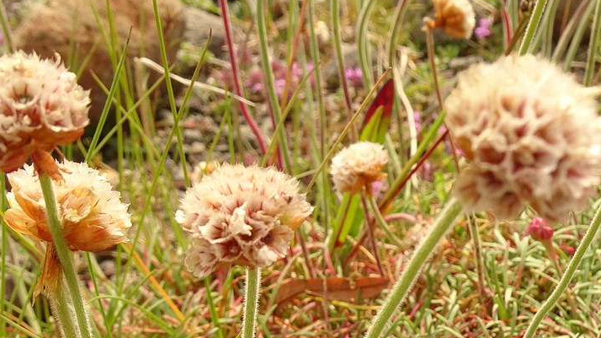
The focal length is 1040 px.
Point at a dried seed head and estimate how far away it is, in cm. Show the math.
Position in the image: (527, 137)
Endpoints: (470, 67), (582, 208)
Apparent size = sqrt((582 - 470)**2 + (208 - 67)**2) = 180 px
Physical size ~ 2.0 cm
Depth = focal length * physical size / apparent size = 1040 * 2.0 / 180 = 11.6 cm
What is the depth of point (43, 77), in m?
0.130
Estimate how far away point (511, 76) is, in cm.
11.8
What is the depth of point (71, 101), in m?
0.130
